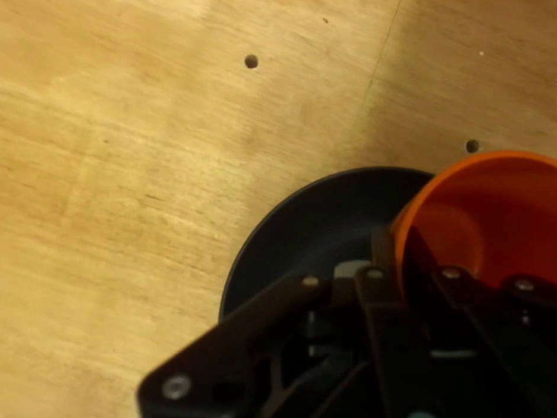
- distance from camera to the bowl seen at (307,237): 240 millimetres
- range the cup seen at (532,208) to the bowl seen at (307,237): 113 millimetres
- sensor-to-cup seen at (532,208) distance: 173 millimetres
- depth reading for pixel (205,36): 300 millimetres
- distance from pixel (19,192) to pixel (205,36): 160 millimetres
